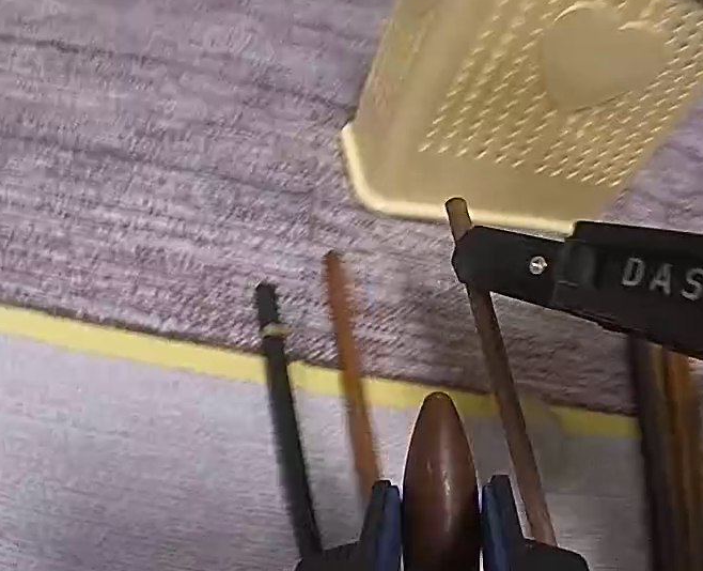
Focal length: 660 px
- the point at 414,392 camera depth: 9 in.
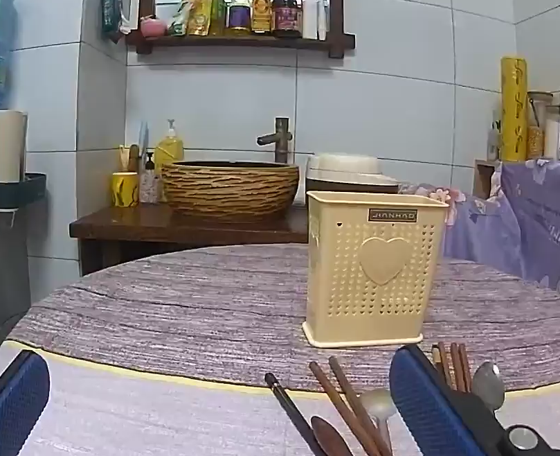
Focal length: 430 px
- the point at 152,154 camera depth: 52 in.
